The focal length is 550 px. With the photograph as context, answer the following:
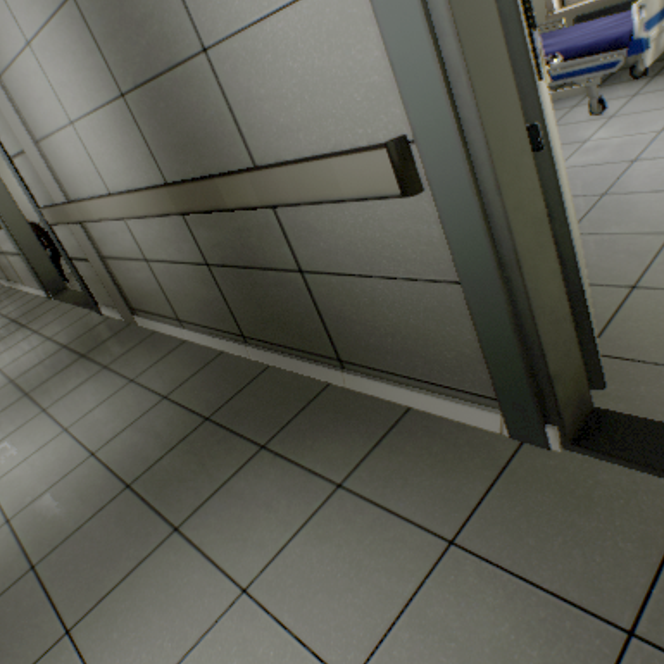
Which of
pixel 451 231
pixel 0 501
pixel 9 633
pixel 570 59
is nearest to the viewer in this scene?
pixel 451 231

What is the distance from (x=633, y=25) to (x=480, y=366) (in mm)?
3605

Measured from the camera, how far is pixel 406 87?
1.48m

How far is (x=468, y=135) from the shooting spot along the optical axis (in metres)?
1.48

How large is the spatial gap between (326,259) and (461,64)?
1.01 m

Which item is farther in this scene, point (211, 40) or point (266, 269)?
point (266, 269)

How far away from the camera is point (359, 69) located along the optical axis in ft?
5.16

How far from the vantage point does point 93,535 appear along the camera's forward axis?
244 cm

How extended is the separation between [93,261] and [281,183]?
286cm

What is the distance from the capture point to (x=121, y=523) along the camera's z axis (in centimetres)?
245

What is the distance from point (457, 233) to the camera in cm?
168

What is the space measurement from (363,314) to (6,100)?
10.5ft

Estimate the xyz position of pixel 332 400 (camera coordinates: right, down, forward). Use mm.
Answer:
(-14, 311, 2668)

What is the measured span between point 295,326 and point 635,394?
1422mm

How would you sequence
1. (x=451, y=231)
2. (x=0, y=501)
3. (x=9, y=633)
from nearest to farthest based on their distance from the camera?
1. (x=451, y=231)
2. (x=9, y=633)
3. (x=0, y=501)

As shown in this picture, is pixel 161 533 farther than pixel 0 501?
No

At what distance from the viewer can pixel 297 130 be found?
189 centimetres

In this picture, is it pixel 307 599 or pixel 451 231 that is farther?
pixel 307 599

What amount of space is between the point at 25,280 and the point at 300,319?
5.89 meters

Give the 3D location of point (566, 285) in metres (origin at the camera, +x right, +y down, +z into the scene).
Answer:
(0.77, -0.17, 1.92)

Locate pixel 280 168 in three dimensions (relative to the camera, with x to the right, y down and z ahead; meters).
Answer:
(-0.20, -0.62, 2.01)

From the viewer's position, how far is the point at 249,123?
2042 mm

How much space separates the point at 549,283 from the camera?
1763 mm
